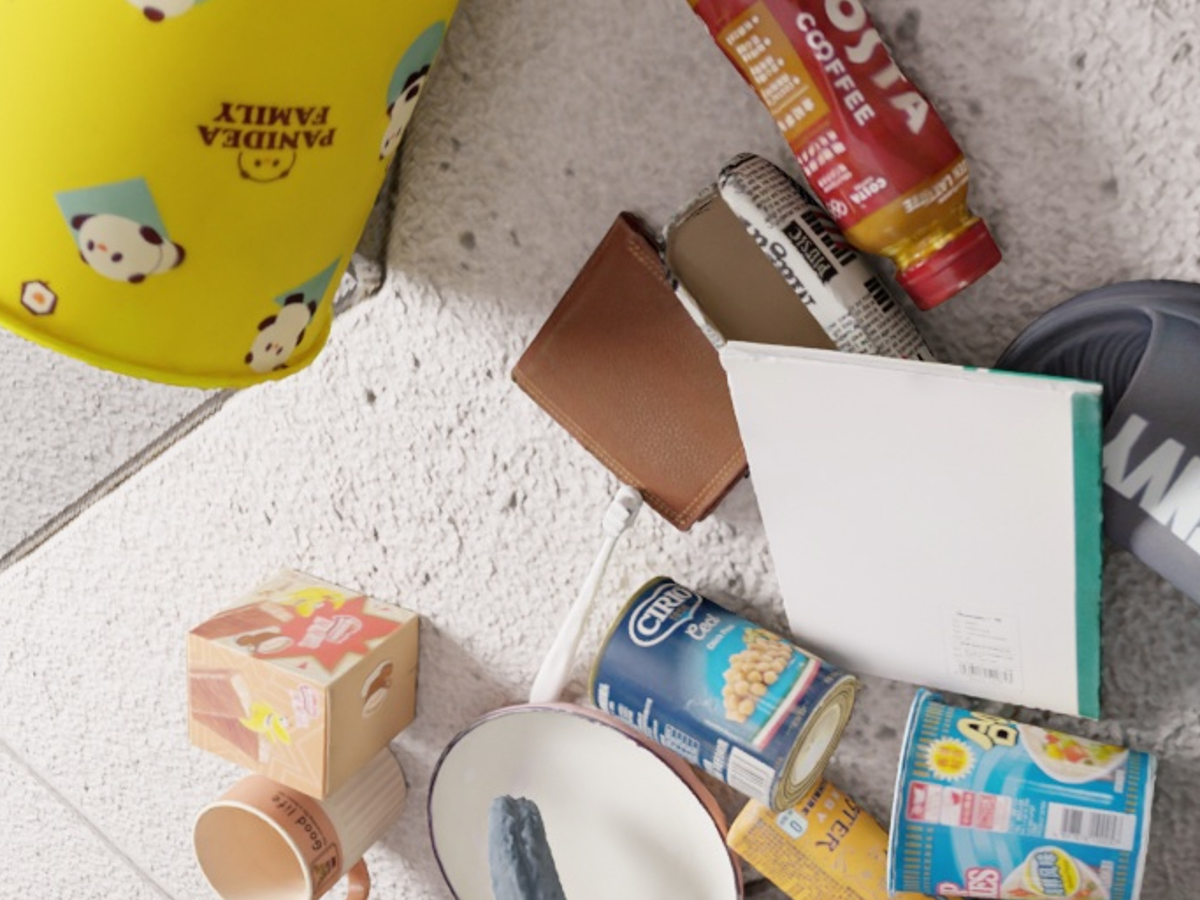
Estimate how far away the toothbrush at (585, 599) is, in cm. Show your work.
Edges: (634, 489), (539, 704)
True span across the line of sight ≈ 12.1 cm
Span in pixels = √((634 − 539)² + (704 − 489)²) = 235 px
Focal length ≈ 1610 px
Distance from the camera = focal length × true span / span in pixels = 1610 × 12.1 / 235 = 82.9 cm
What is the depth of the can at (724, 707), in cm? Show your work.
Edges: (608, 631), (832, 753)
True span across the line of sight ≈ 12.4 cm
Span in pixels = √((832 − 608)² + (753 − 631)²) = 255 px
Distance from the camera = focal length × true span / span in pixels = 1610 × 12.4 / 255 = 78.3 cm
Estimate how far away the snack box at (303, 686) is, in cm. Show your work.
Edges: (187, 686), (417, 686)
True span across the line of sight ≈ 13.0 cm
Span in pixels = 417 − 187 = 230 px
Distance from the camera = focal length × true span / span in pixels = 1610 × 13.0 / 230 = 91.0 cm
